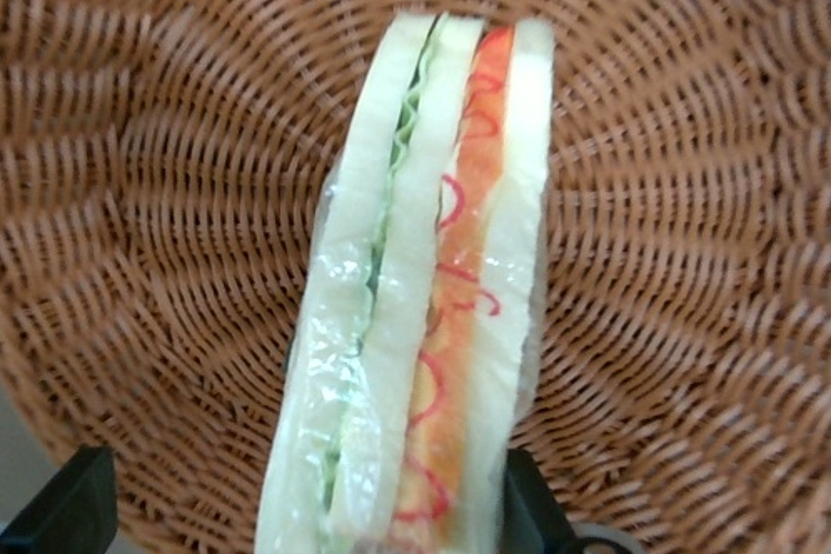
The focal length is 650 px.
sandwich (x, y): x=431, y=342
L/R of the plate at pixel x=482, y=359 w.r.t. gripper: No plate visible
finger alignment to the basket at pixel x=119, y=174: 7 cm left, then 7 cm up
